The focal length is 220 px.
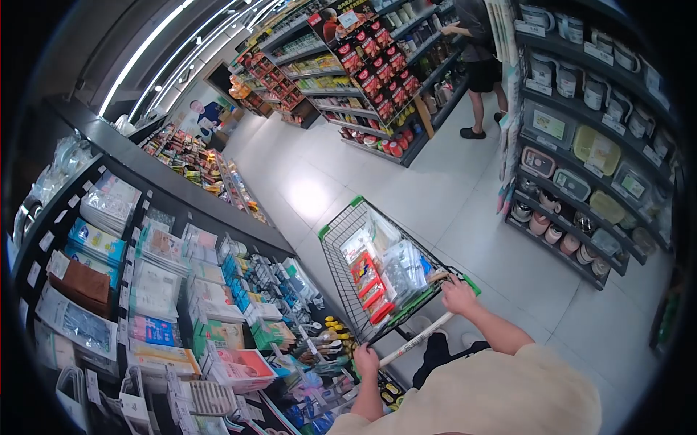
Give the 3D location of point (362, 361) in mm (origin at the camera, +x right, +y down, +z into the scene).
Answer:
(43, 492, 644)

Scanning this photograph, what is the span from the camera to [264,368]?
77.5 centimetres

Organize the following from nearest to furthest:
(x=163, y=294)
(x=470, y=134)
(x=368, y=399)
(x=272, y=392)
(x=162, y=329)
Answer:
(x=368, y=399)
(x=162, y=329)
(x=163, y=294)
(x=272, y=392)
(x=470, y=134)

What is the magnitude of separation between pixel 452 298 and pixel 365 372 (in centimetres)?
36.9

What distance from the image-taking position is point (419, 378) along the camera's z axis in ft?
2.146

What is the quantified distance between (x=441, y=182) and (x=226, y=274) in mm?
1898

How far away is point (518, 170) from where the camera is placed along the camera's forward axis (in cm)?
89.6

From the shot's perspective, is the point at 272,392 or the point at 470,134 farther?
the point at 470,134

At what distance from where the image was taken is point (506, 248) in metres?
1.283

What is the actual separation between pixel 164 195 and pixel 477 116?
258.4 centimetres

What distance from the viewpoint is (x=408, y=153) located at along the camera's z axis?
1.976 metres

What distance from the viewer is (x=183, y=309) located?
34.43 inches

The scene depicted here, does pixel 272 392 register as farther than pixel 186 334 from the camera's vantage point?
Yes

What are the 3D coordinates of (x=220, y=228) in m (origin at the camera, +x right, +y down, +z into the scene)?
(-1.094, 0.099, 1.663)

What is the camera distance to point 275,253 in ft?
6.637

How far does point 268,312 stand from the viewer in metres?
1.204

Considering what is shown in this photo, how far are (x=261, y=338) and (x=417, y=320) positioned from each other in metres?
1.036

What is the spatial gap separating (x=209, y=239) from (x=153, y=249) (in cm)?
67.0

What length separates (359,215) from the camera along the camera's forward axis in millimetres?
1344

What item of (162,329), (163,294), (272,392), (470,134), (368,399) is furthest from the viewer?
(470,134)

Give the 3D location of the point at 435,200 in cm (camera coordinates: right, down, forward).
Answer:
(74.5, -15.0, 185.3)

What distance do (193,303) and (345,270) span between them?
87.0cm
